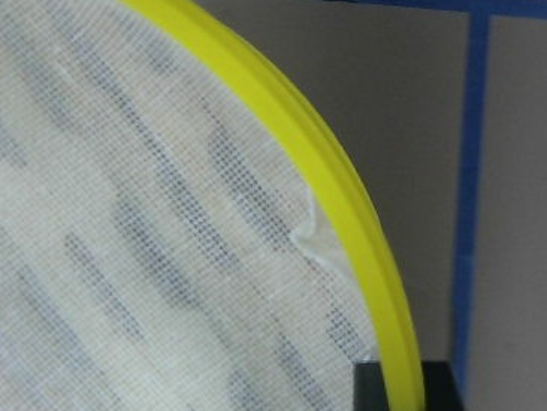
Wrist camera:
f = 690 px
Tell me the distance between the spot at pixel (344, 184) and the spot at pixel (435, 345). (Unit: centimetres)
Approximately 21.8 centimetres.

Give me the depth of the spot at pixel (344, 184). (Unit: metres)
0.129 metres.

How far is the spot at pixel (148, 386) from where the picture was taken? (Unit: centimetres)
Roughly 17.4 centimetres from the viewpoint.

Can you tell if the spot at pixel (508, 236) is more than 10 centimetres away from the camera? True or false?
True

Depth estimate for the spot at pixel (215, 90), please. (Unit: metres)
About 0.155 metres from the camera.

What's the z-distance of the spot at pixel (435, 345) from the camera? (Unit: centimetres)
About 32.5 centimetres from the camera.

